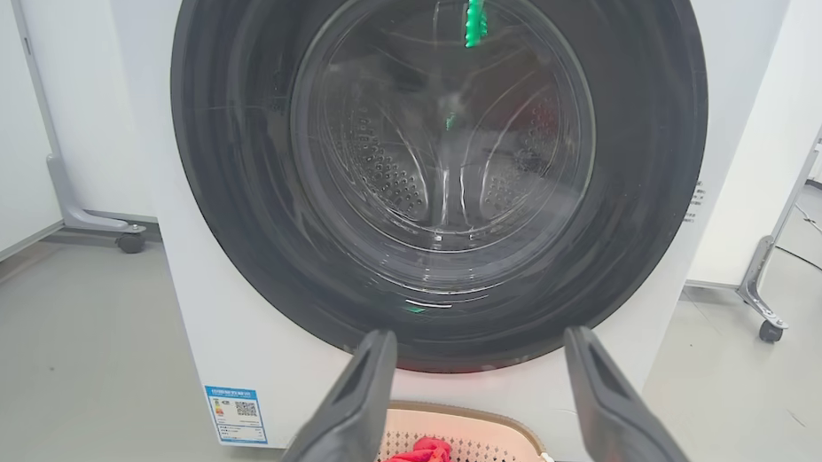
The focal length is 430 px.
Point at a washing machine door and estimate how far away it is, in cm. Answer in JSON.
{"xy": [241, 176], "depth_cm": 41.6}
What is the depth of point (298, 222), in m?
0.448
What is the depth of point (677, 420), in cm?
85.1
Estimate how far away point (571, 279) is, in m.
0.455
